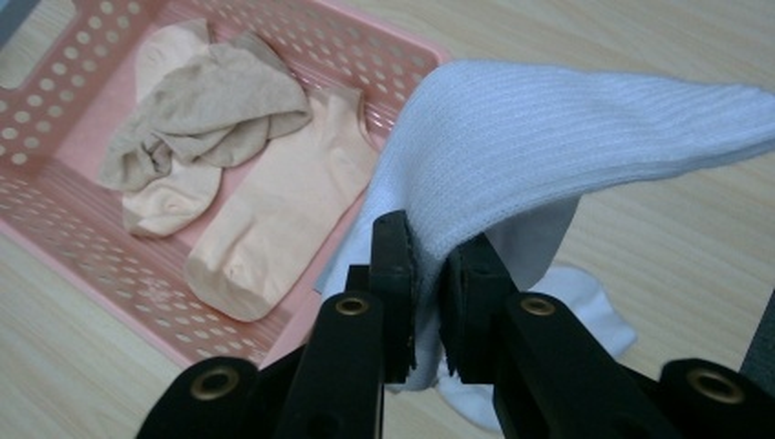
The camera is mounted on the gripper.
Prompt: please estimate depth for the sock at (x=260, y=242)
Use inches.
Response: Maybe 11 inches.

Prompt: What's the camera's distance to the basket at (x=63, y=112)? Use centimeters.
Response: Roughly 32 centimeters.

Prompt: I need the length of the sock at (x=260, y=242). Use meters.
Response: Looks like 0.17 meters.

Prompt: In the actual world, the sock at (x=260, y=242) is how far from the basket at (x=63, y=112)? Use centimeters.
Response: The distance is about 20 centimeters.

